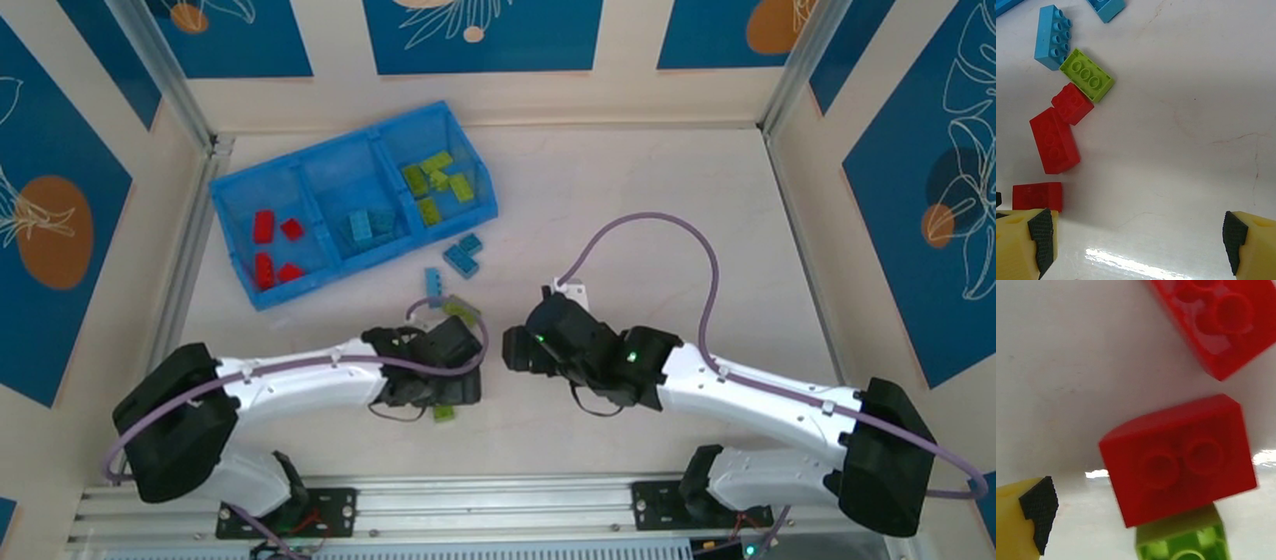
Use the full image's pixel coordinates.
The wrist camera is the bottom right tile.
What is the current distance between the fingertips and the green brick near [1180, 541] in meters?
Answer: about 0.024 m
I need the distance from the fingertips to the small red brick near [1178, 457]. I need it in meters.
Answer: about 0.011 m
